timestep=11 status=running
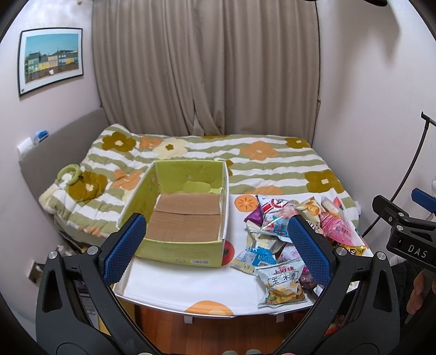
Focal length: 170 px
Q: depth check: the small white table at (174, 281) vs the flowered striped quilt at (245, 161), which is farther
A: Farther: the flowered striped quilt
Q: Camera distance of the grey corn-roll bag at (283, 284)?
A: Maybe 258 millimeters.
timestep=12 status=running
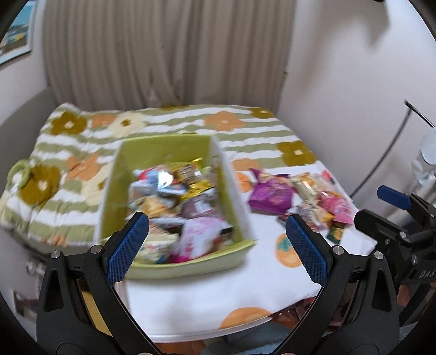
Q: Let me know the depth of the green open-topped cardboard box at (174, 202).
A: About 382 millimeters from the camera.
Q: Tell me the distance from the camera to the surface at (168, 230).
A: Depth: 304 millimeters.
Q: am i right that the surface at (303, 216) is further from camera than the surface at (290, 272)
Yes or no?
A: Yes.
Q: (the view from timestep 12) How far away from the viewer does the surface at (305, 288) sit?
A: It's about 262 millimeters away.
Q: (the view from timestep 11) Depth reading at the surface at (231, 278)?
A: About 344 millimeters from the camera.
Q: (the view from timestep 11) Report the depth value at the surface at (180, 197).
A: Maybe 582 millimeters.
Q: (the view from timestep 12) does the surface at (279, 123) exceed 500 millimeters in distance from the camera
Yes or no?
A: Yes.
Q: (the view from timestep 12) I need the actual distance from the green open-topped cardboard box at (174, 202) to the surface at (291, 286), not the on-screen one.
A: They're about 337 millimeters apart.
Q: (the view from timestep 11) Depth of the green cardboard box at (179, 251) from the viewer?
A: 324 millimeters.
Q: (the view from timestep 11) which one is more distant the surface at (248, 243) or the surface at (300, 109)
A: the surface at (300, 109)
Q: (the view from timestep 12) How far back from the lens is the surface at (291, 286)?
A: It's about 272 millimeters away.
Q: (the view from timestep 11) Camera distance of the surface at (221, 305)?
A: I'd say 279 millimeters.
